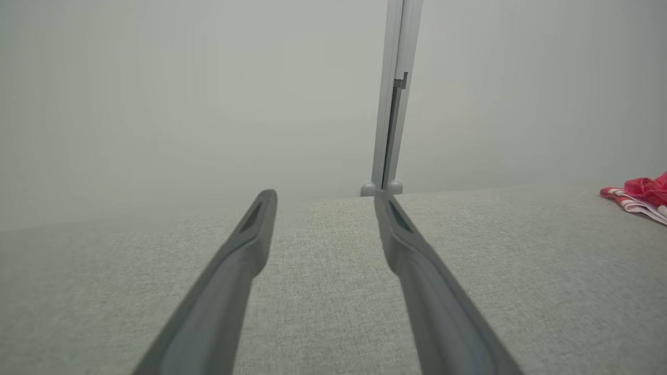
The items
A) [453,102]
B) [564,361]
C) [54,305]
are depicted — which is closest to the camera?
[564,361]

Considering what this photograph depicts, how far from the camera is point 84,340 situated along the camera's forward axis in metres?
0.166

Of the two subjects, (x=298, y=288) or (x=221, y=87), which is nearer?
(x=298, y=288)

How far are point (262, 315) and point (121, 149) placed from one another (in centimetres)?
56.9

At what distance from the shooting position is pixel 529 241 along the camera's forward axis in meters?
0.254

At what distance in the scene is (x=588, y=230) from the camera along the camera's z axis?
27.3 cm

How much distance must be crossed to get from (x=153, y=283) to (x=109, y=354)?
2.36 inches

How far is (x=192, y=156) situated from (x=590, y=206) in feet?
2.326

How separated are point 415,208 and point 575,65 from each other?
628 mm

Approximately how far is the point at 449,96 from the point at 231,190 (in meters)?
0.562

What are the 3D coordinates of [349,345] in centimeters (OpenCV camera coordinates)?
(1.2, 10.6, 16.3)

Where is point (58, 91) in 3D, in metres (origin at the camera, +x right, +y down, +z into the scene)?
(-0.538, -0.176, 0.477)

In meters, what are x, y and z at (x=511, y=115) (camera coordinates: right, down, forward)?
(0.451, -0.164, 0.627)

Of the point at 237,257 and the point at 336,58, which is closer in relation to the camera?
the point at 237,257

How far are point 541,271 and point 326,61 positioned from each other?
0.481 m

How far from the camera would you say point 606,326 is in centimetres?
16.9

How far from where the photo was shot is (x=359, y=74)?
0.537 meters

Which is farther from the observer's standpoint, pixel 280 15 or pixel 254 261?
pixel 280 15

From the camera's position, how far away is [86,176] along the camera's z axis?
562mm

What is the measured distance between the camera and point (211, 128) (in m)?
0.549

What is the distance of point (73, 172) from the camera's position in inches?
21.73

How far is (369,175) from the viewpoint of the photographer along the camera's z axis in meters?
0.654

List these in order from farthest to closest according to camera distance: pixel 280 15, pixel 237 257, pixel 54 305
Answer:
pixel 280 15
pixel 54 305
pixel 237 257
